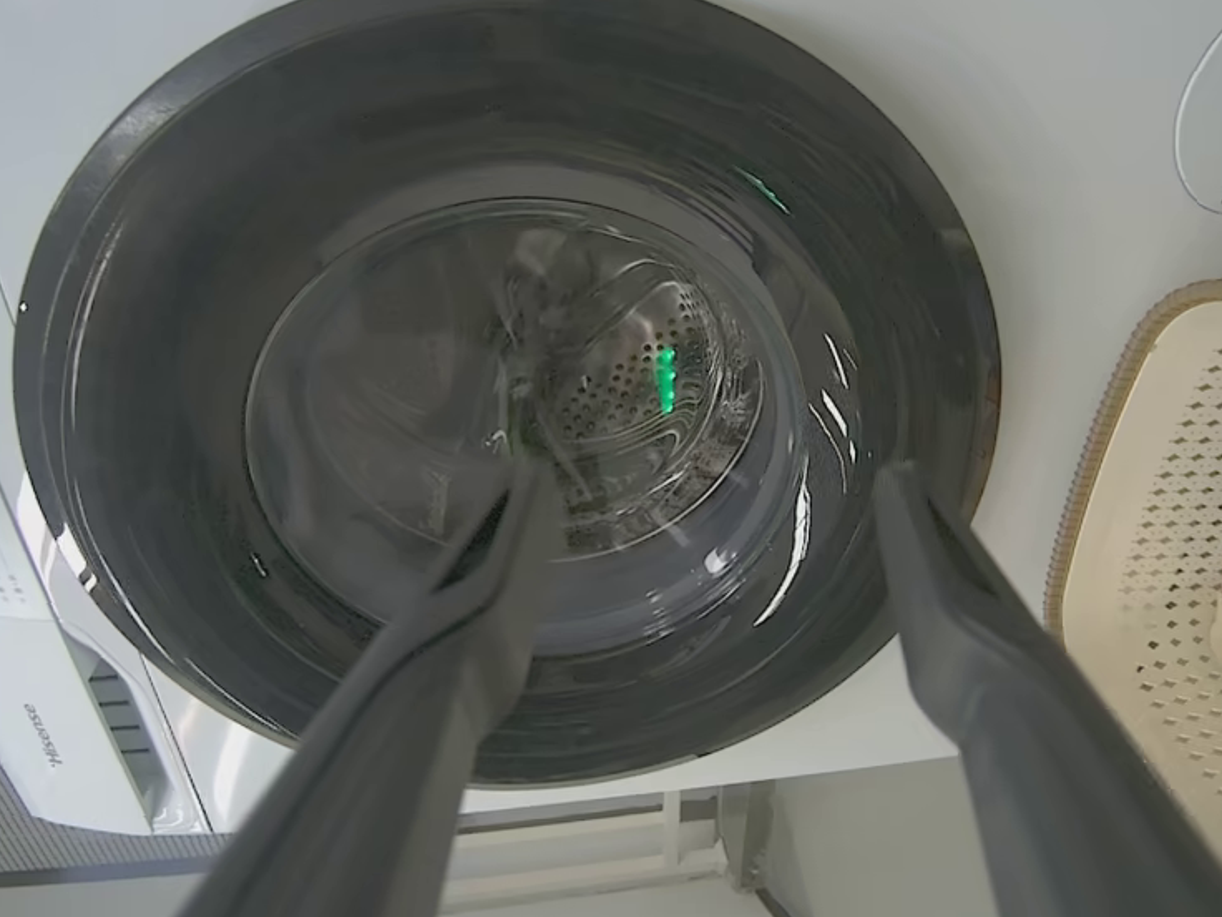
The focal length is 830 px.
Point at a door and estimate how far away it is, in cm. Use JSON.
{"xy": [176, 253], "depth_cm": 33.9}
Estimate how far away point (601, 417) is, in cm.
48.7
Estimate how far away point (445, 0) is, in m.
0.31
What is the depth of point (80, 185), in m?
0.33
